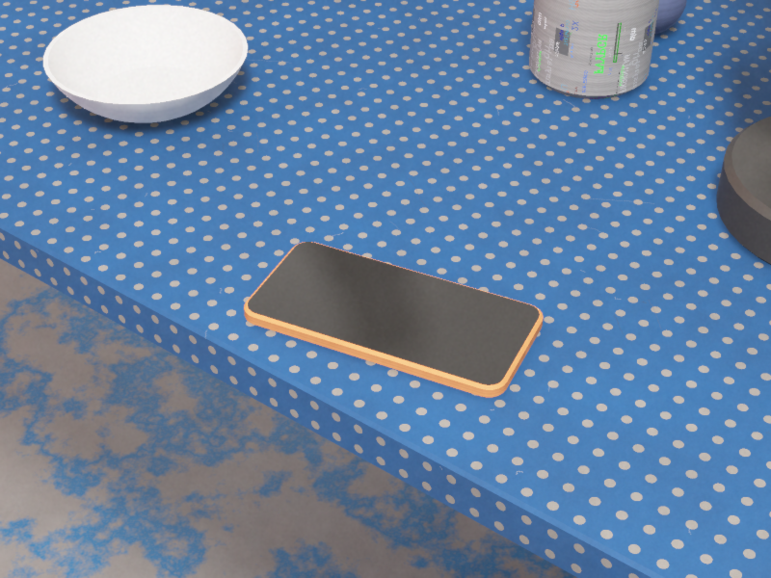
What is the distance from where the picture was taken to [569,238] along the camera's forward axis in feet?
2.510

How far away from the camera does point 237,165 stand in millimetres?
824

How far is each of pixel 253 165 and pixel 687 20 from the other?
364 millimetres

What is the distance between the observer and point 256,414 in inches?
67.50

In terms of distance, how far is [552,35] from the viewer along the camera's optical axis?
2.840ft

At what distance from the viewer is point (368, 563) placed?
5.001 feet

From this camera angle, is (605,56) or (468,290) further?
(605,56)

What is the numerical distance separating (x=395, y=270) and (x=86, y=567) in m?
0.928

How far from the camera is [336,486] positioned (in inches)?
63.64

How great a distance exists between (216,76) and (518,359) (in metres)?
0.337

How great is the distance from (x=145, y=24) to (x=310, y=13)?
0.433 ft

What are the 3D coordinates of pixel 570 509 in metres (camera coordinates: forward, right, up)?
(0.603, 0.085, -0.102)

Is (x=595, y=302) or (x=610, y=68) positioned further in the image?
(x=610, y=68)

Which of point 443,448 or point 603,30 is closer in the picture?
point 443,448

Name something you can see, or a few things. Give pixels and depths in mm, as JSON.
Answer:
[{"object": "phone", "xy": [396, 318], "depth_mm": 696}]

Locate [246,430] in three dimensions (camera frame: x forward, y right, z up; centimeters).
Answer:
(169.2, -18.0, -18.3)

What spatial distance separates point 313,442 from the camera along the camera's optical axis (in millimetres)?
1675

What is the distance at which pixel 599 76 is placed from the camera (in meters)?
0.869
